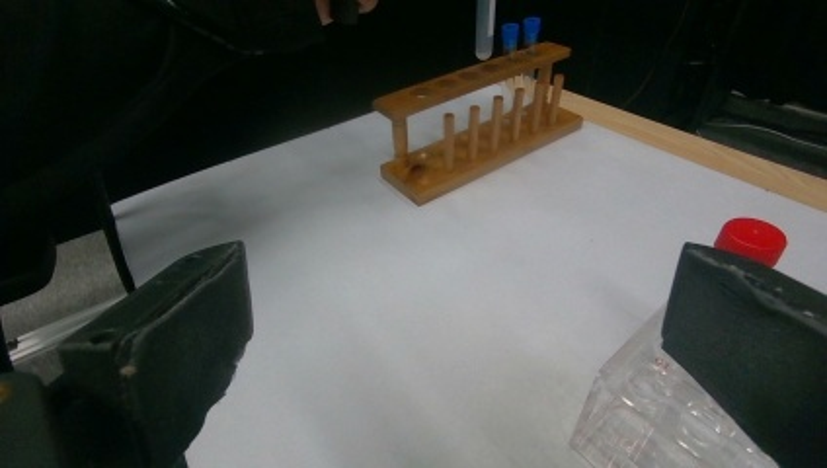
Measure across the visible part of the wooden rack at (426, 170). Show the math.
Physical span ≈ 10.1 cm
Edge pixels: (461, 71), (493, 167)
Apparent span = sqrt((493 - 461)^2 + (167 - 71)^2) = 101 px
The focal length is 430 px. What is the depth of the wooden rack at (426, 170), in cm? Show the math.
Depth = focal length * physical span / apparent span = 430 * 10.1 / 101 = 43.0 cm
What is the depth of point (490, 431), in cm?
23.8
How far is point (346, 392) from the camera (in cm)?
26.1
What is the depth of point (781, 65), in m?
1.704
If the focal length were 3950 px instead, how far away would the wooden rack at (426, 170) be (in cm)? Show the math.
Depth = focal length * physical span / apparent span = 3950 * 10.1 / 101 = 395.0 cm
